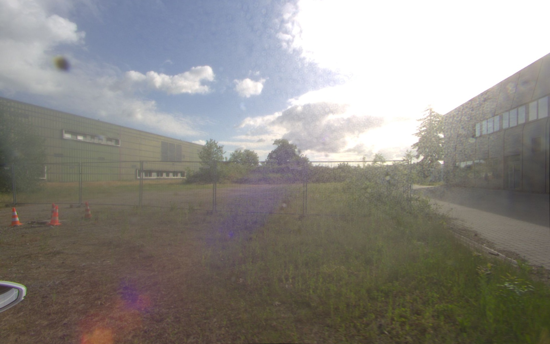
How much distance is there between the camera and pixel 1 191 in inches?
672

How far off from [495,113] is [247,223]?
30538 mm

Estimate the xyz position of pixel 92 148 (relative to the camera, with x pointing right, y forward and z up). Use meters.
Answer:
(-29.39, 45.16, 4.39)

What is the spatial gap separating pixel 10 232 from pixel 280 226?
691cm

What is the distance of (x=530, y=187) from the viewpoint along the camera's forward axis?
2263 centimetres

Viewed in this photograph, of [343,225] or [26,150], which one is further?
[26,150]

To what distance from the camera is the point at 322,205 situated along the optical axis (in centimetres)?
1330

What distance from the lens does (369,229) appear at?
7734 millimetres

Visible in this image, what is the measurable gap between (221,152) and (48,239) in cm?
4742

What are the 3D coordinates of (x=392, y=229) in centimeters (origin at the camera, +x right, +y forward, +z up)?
(288, 693, -123)

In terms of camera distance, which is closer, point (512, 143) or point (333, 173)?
point (512, 143)

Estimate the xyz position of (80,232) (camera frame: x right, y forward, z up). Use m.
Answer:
(-4.91, 7.09, -1.34)

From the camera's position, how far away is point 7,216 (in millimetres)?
9829

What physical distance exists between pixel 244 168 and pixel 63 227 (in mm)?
59828

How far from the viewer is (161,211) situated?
10.1 meters

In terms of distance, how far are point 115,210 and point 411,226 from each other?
10.4 meters

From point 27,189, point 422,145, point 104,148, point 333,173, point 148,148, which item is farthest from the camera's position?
point 422,145

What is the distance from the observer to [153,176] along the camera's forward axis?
5976cm

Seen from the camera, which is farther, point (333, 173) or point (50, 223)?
point (333, 173)

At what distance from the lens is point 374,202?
39.6 feet

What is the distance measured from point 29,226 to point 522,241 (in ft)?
41.2

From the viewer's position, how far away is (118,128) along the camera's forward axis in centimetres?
5050

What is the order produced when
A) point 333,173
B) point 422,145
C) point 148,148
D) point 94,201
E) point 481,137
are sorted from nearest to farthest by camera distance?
1. point 94,201
2. point 481,137
3. point 148,148
4. point 333,173
5. point 422,145
